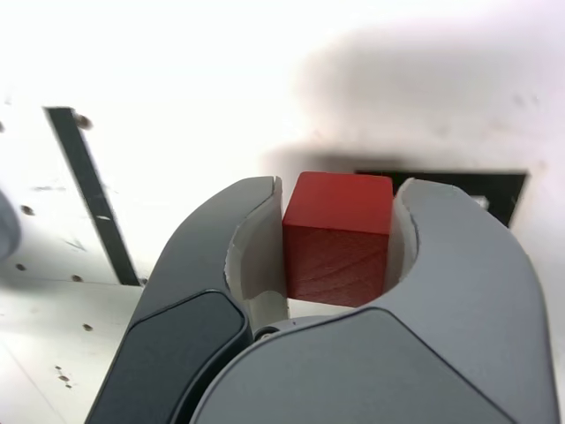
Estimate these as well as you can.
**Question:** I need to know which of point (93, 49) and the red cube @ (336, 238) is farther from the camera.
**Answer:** point (93, 49)

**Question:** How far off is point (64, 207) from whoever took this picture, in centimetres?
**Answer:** 25.3

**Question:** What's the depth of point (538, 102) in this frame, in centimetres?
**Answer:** 17.3

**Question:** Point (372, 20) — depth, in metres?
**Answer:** 0.164

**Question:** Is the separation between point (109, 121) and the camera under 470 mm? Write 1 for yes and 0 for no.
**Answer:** 1

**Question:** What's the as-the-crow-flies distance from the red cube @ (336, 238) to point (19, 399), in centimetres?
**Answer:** 53.1

